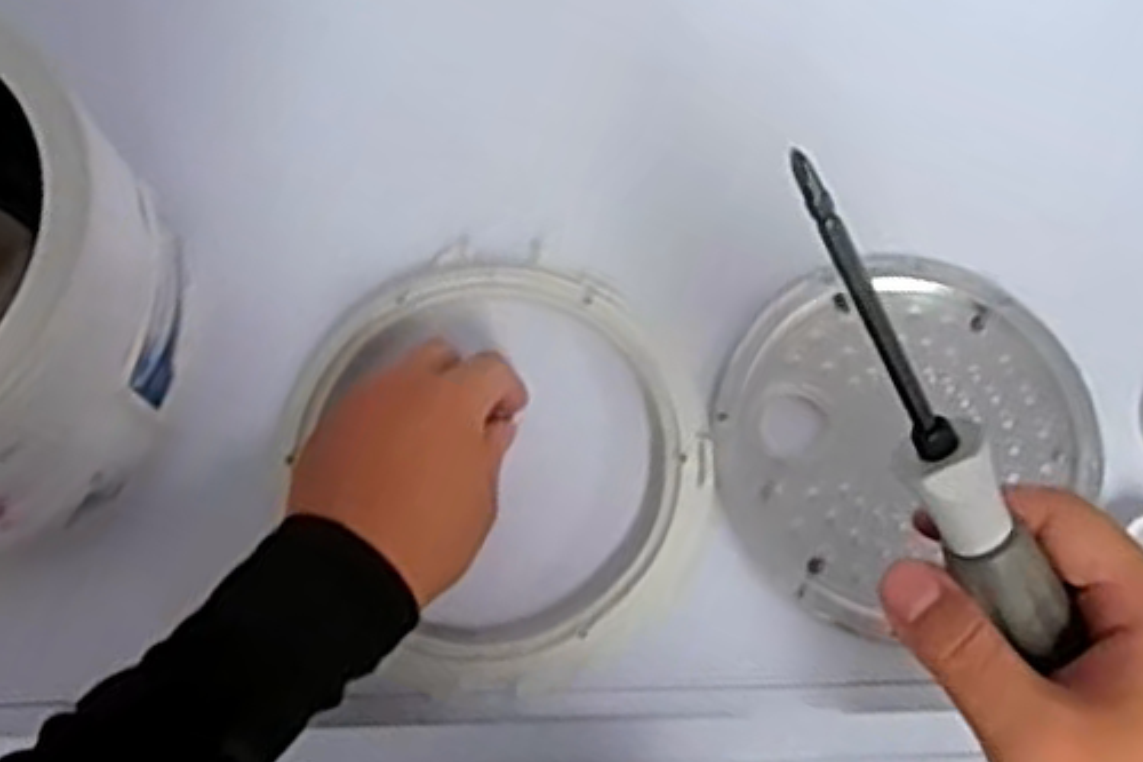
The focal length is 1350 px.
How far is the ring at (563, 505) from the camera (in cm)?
63.1
